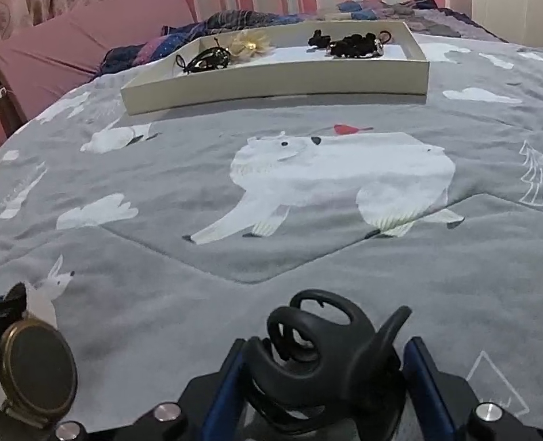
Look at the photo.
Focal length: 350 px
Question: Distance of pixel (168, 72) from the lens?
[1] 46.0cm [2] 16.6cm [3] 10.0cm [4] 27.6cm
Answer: 1

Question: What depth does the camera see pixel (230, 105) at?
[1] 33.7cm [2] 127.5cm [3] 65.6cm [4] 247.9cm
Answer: 1

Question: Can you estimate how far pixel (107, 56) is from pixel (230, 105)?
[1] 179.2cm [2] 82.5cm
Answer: 1

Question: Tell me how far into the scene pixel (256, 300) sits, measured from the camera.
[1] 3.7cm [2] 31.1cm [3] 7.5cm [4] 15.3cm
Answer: 4

